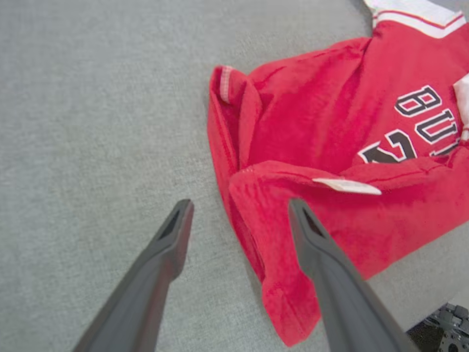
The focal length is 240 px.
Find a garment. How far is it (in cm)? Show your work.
Pixel: (364, 127)
Edge pixels: (303, 55), (418, 248)
Size in the image = √((418 − 303)² + (248 − 55)²) = 225 px
Physical size ≈ 19.6 cm
Depth = focal length × physical size ÷ size in the image = 240 × 19.6 ÷ 225 = 20.9 cm
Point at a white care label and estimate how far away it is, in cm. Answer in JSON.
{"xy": [347, 186], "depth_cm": 16.1}
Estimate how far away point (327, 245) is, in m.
0.078
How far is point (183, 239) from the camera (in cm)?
9.1
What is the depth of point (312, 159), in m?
0.191
